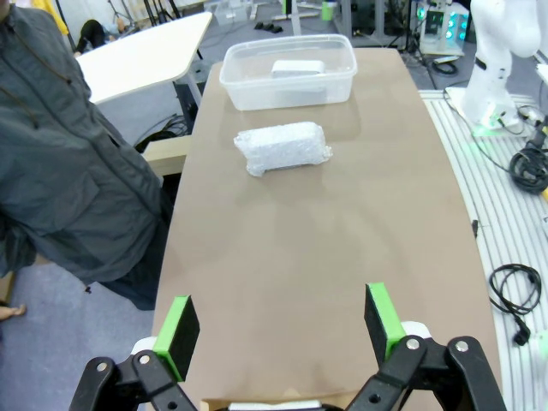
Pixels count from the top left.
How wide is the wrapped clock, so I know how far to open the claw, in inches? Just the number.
3.4
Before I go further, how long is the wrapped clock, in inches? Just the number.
6.4
